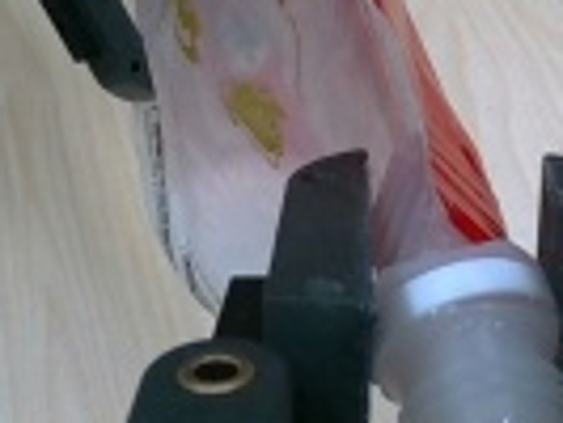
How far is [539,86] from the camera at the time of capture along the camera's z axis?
0.378m

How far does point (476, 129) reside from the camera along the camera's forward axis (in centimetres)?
36.9

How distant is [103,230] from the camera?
35.1 centimetres

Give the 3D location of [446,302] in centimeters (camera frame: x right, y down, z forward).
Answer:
(1.6, 0.9, 9.0)

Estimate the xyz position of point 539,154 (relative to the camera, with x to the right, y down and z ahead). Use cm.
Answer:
(10.4, -2.3, 36.1)

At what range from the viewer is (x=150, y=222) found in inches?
13.90

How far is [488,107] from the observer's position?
37.4cm

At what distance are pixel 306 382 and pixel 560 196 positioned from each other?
0.037m

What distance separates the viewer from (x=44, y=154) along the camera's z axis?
370mm

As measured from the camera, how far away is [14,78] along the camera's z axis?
1.282ft

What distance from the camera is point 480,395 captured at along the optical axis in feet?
0.280

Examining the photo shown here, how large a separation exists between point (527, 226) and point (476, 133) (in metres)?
0.046

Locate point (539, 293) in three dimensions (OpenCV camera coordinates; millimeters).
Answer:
(26, 8, 92)

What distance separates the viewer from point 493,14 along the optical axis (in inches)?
15.73
